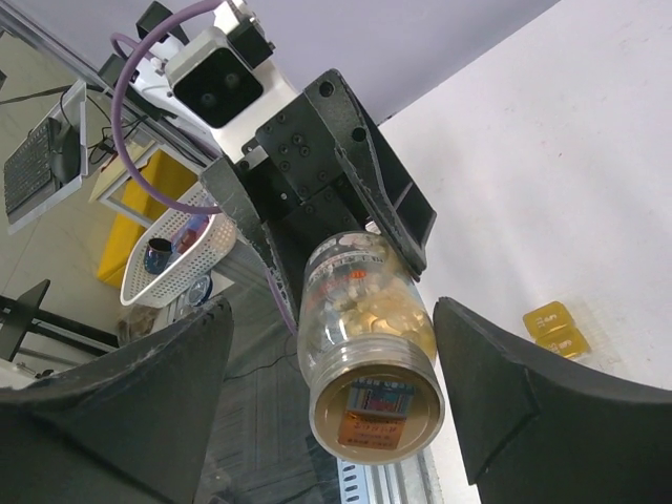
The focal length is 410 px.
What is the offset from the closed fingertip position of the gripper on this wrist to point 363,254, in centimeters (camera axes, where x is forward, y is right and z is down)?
(1.2, 1.2, -1.8)

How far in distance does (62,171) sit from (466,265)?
0.745 m

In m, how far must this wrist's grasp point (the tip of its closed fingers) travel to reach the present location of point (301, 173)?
0.114

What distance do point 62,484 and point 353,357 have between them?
6.9cm

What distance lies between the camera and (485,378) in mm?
96

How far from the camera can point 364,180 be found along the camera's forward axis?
0.195 m

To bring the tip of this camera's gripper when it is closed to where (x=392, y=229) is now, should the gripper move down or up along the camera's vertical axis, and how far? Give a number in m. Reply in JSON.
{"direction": "up", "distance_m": 0.029}

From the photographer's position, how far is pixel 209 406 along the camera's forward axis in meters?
0.120

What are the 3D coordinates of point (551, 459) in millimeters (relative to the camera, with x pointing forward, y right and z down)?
(68, 36, 34)

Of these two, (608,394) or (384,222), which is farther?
(384,222)

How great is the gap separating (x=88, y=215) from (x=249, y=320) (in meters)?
2.528

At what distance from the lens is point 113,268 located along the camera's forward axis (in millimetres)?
2772

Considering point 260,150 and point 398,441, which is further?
point 260,150

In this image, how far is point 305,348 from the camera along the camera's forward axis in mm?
135

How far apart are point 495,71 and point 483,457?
2.304 feet

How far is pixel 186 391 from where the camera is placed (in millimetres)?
102

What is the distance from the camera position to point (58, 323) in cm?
240.0

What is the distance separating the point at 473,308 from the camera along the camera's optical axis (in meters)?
0.492

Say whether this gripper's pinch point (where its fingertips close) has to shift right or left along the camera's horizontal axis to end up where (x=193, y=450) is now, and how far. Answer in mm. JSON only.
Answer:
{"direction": "left", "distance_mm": 36}

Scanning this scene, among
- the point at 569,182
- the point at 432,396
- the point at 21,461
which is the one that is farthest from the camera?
the point at 569,182

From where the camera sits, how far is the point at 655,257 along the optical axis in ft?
1.306

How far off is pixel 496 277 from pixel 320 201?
1.068ft

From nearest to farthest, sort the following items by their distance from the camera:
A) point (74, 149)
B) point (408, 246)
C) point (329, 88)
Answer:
1. point (408, 246)
2. point (329, 88)
3. point (74, 149)

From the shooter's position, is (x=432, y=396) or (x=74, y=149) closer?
(x=432, y=396)

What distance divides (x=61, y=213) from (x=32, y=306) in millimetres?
1154

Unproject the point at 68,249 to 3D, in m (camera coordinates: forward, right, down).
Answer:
(2.795, -1.856, -0.038)

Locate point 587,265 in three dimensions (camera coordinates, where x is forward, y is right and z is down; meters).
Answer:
(0.435, 0.268, 0.011)
